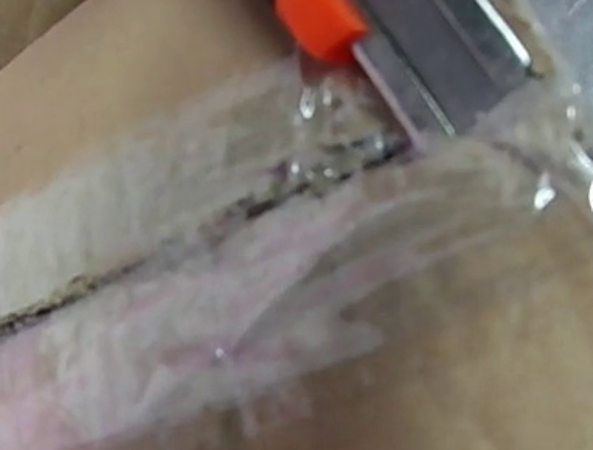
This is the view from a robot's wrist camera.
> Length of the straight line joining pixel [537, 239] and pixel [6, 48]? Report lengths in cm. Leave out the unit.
18.9
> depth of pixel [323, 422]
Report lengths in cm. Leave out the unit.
7.4
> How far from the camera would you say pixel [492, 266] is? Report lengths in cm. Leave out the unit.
7.0
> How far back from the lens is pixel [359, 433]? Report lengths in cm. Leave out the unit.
7.1
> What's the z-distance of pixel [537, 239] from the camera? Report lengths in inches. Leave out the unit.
2.7
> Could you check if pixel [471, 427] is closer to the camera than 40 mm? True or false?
false
